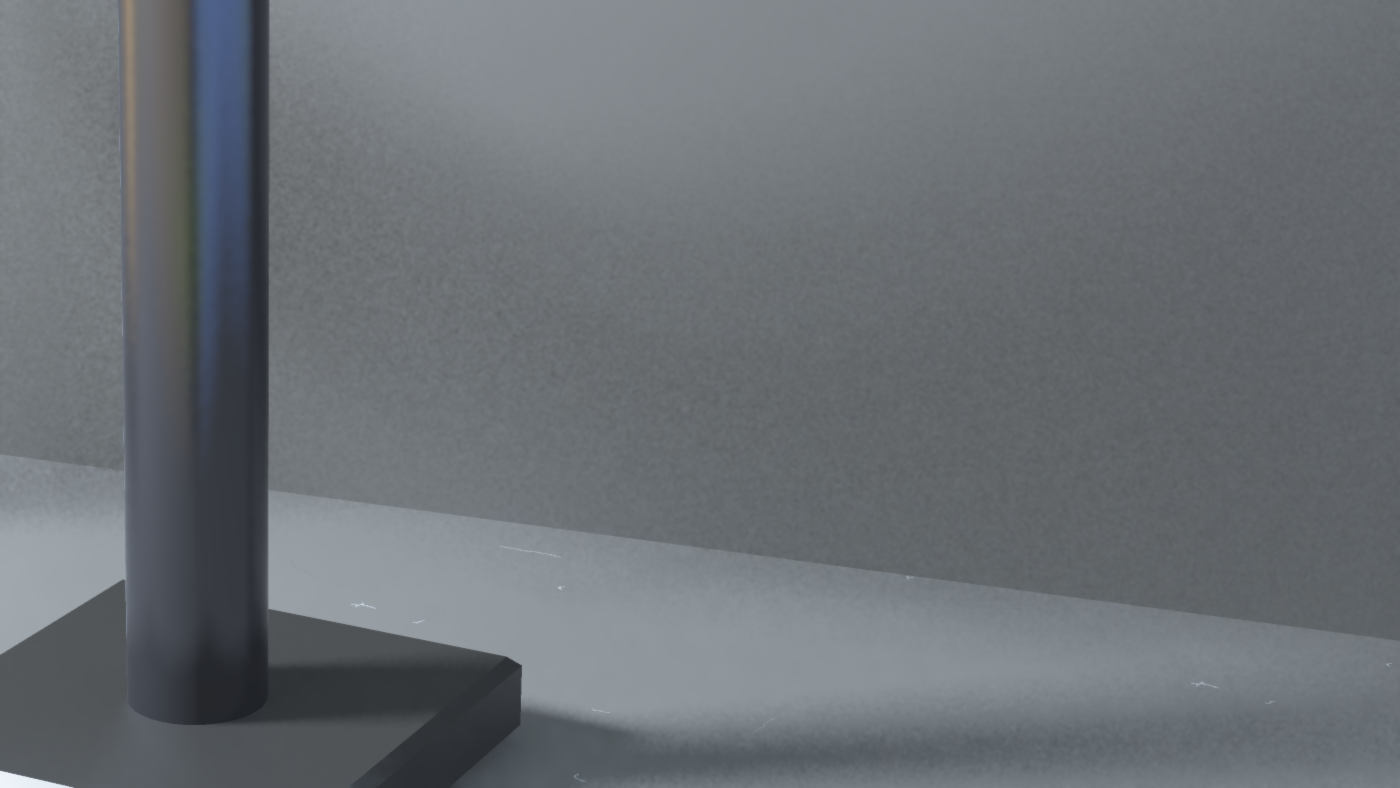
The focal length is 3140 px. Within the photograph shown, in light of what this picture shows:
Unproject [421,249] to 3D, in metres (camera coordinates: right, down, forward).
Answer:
(-0.055, -0.029, 0.623)

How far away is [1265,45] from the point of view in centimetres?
57.0

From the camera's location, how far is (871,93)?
59.1 cm

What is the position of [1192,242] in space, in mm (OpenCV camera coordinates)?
(91, -28, 584)

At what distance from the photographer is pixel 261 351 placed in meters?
0.489

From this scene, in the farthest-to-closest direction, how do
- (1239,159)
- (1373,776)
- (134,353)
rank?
(1239,159), (1373,776), (134,353)

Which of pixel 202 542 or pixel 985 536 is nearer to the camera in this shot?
pixel 202 542

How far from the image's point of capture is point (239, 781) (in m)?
0.481

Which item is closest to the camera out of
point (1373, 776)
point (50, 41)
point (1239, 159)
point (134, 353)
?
point (134, 353)

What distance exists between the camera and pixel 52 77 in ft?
2.073

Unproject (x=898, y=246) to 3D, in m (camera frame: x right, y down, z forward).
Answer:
(0.038, -0.028, 0.598)

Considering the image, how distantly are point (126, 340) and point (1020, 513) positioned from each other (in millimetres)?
196

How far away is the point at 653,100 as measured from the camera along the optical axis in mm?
602

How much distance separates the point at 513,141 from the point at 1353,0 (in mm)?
162

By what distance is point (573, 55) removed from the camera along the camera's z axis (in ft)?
1.978

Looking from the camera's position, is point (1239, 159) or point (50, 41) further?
point (50, 41)

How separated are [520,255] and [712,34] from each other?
0.060 metres

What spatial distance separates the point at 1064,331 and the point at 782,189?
60 mm

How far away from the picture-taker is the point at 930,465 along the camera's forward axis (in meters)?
0.609

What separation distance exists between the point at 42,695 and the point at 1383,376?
250 mm

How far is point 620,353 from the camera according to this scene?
0.619 metres
